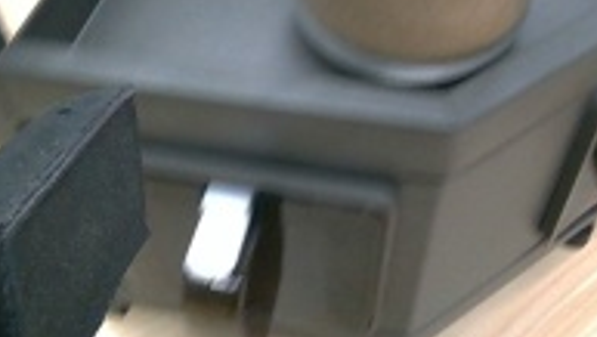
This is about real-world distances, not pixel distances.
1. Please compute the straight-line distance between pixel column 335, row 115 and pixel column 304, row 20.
The real-world distance between pixel column 335, row 115 and pixel column 304, row 20 is approximately 5.6 centimetres.
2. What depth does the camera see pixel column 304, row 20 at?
The camera's distance to pixel column 304, row 20 comes out to 19.2 centimetres.
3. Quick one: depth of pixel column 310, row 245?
From the viewpoint of this photo, pixel column 310, row 245 is 17.7 centimetres away.
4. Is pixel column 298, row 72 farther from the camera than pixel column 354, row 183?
Yes.
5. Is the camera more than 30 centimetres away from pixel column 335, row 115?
No.
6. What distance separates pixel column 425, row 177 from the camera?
Pixel column 425, row 177 sits 15.4 centimetres from the camera.
